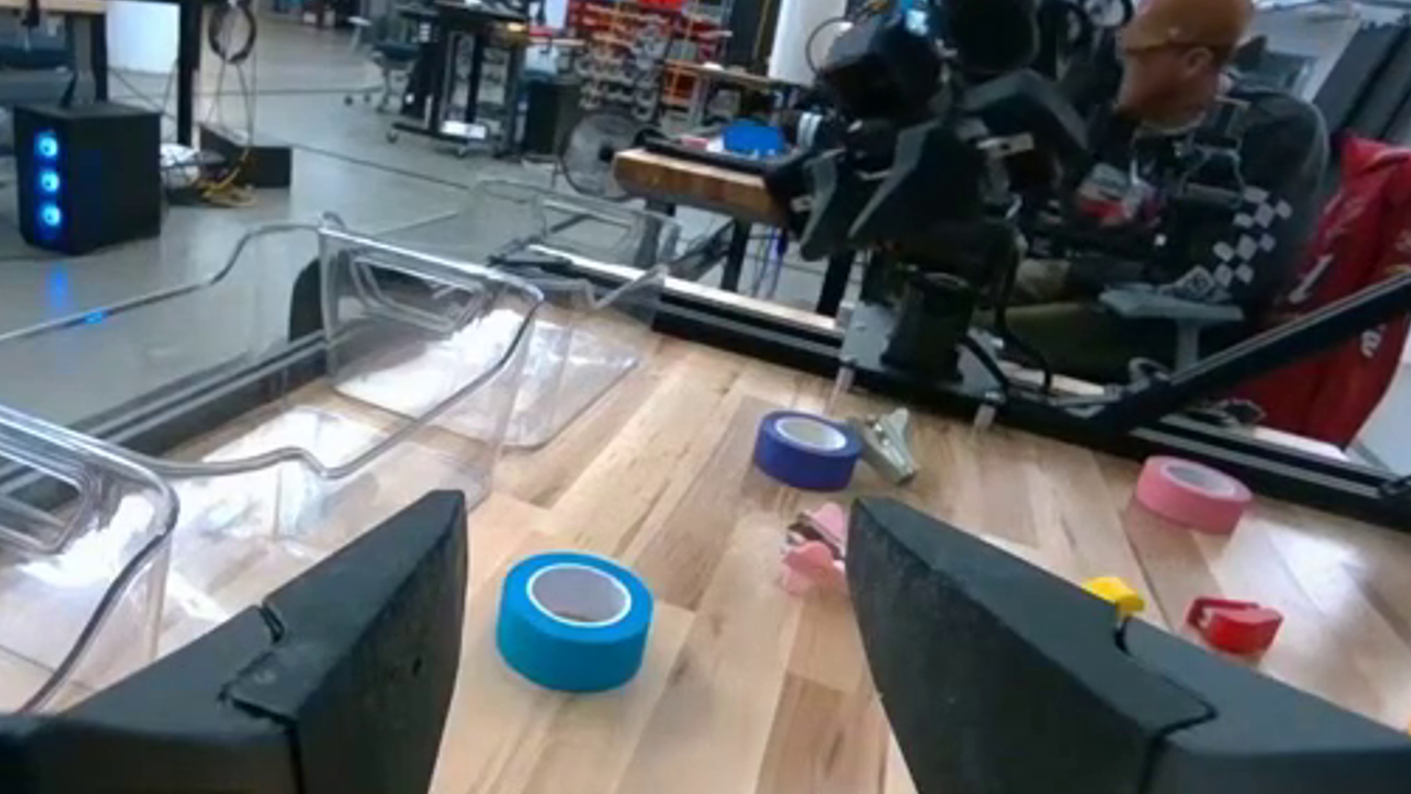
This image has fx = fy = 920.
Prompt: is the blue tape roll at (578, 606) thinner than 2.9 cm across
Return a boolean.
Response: false

